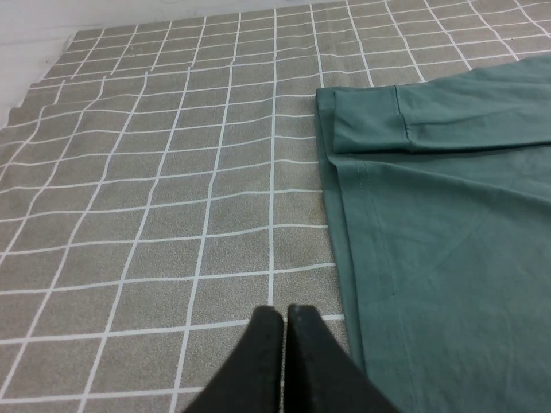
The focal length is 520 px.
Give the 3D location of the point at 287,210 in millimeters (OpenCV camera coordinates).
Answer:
(9, 3, 362)

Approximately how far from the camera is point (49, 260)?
1.157 ft

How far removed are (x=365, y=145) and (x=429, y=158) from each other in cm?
4.8

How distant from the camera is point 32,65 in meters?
0.662

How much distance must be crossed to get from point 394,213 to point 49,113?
1.235ft

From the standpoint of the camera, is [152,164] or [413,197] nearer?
[413,197]

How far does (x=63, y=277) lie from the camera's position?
338 millimetres

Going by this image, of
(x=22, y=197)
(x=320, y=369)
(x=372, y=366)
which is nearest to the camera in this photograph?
(x=320, y=369)

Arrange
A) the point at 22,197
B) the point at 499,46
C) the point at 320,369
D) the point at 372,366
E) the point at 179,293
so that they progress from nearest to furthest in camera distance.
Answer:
1. the point at 320,369
2. the point at 372,366
3. the point at 179,293
4. the point at 22,197
5. the point at 499,46

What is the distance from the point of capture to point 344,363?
8.8cm

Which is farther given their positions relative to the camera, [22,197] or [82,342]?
[22,197]

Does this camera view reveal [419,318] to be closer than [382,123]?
Yes

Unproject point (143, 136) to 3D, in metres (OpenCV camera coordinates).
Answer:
(-0.121, -0.064, 0.474)

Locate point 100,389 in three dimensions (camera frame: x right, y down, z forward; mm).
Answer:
(-90, 94, 267)

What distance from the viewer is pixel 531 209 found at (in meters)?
0.328

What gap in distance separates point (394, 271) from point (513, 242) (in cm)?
7.5

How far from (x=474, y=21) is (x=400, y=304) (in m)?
0.433

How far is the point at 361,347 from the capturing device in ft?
0.873

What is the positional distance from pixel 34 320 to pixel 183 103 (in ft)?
0.895

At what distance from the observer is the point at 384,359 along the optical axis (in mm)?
258

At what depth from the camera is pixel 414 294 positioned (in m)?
0.290

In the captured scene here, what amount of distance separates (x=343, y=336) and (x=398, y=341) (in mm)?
28

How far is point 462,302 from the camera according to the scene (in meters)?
0.282
